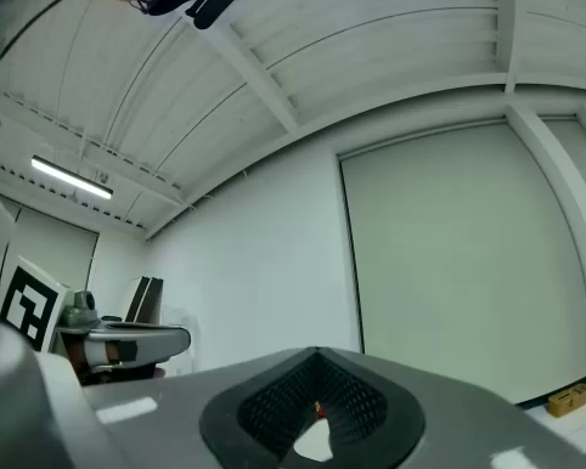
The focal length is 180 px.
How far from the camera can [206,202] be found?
2.298 metres

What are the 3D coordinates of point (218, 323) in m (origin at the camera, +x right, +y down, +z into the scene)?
(-0.656, 0.740, 1.416)

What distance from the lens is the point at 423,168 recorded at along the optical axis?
41.80 inches

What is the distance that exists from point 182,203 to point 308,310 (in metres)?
2.253

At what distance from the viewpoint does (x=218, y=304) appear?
58.87 inches

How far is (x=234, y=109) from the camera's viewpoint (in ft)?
4.807

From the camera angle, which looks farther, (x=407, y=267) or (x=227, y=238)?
(x=227, y=238)

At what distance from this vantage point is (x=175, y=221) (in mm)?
2756

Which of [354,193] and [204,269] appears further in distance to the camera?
[204,269]

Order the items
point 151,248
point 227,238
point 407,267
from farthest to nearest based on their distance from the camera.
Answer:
point 151,248 → point 227,238 → point 407,267

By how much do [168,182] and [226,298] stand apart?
1.808 metres

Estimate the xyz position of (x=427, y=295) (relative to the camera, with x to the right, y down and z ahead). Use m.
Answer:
(0.730, 0.323, 0.801)

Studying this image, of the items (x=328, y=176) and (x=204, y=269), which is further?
(x=204, y=269)

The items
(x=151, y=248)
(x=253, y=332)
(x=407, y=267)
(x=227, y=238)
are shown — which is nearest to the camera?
(x=407, y=267)

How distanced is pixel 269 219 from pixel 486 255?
1.502 meters

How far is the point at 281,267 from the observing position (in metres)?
1.245

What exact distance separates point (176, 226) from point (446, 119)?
3.420 meters

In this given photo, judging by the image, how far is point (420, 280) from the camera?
85.4cm

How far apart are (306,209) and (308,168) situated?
0.395 meters

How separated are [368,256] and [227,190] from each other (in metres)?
1.702

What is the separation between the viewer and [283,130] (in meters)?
1.521

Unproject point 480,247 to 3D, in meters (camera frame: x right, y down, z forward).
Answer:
(1.030, 0.037, 0.706)

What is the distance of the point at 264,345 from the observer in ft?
3.594
